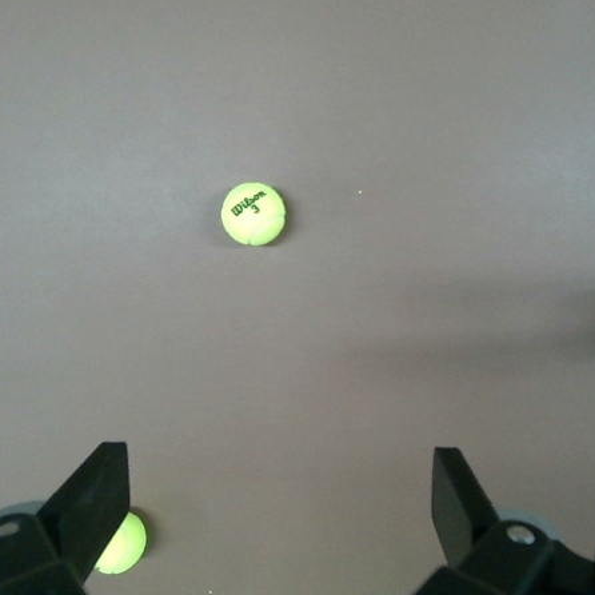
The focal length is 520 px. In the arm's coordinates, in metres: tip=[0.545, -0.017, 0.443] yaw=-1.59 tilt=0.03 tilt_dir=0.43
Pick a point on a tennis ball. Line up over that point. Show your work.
Tennis ball: at (254, 208)
Where the gripper would land: (311, 311)
Gap right in the picture ≈ -0.056 m
Gap up in the picture ≈ 0.116 m
Picture right, in the arm's axes = (cos(yaw), sin(yaw)) = (cos(-1.59), sin(-1.59)) = (-0.019, -1.000)
Picture up, in the arm's axes = (-sin(yaw), cos(yaw)) = (1.000, -0.019)
Move = gap right × picture right + gap up × picture up = -0.056 × (-0.019, -1.000) + 0.116 × (1.000, -0.019) = (0.117, 0.054) m
Goal = tip + move = (0.545, -0.017) + (0.117, 0.054) = (0.662, 0.037) m
Length of the move = √(0.117² + 0.054²) = 0.129 m
Lined up to begin with (within 0.02 m)? 0.129 ≥ 0.02, so no
